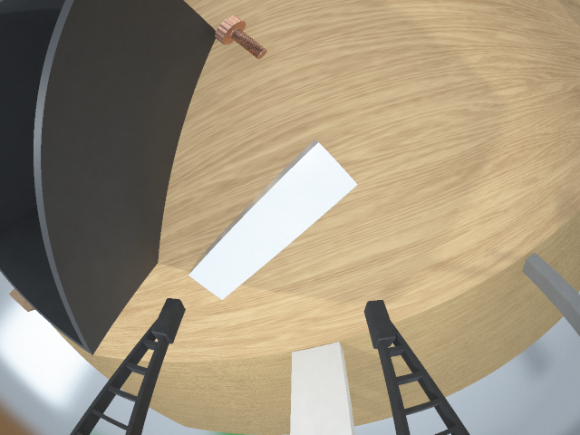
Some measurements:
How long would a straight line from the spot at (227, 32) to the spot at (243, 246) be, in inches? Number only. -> 5.2
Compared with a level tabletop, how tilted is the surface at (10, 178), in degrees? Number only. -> 90
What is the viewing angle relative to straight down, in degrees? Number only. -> 25
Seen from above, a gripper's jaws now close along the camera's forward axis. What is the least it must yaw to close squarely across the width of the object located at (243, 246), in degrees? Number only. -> 45
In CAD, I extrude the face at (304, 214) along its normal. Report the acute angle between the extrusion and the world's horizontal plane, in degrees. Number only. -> 90
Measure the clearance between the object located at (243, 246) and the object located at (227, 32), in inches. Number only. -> 2.4
